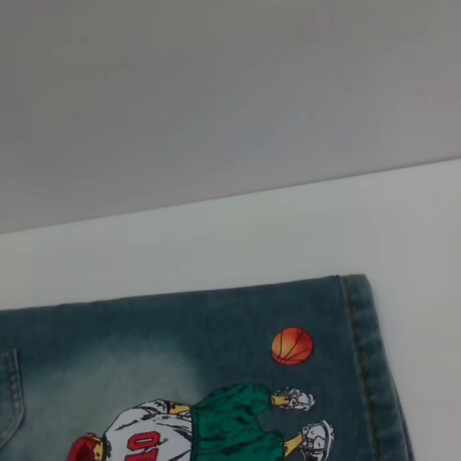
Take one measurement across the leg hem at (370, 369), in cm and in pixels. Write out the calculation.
Physical size ≈ 1.8 cm
Edge pixels: (359, 372), (388, 366)
Size in pixels = √((388 − 359)² + (372 − 366)²) = 30 px
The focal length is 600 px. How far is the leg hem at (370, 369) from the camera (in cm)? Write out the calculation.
Depth = focal length × physical size ÷ size in pixels = 600 × 1.8 ÷ 30 = 36.0 cm
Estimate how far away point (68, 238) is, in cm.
56.8
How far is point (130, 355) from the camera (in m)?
0.429
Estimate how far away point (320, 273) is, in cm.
43.7
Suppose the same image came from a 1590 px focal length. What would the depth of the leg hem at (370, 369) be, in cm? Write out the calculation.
Depth = focal length × physical size ÷ size in pixels = 1590 × 1.8 ÷ 30 = 95.4 cm
